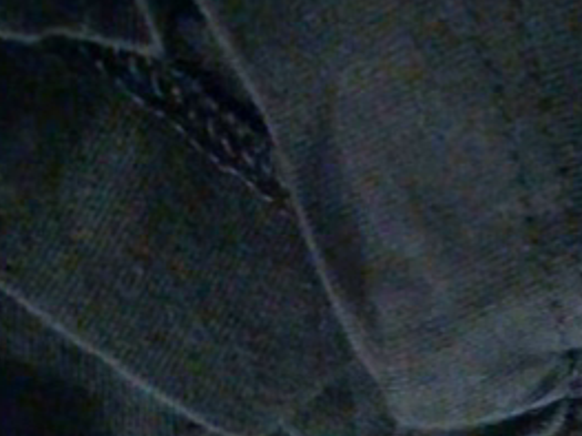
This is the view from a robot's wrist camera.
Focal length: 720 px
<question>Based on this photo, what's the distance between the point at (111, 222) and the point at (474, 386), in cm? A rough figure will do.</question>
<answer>4</answer>
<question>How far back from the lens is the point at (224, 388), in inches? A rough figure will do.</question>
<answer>3</answer>
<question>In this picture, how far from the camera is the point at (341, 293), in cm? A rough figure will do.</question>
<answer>7</answer>
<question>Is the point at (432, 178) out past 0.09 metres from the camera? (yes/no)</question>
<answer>No</answer>
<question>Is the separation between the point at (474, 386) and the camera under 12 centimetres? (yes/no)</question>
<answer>Yes</answer>
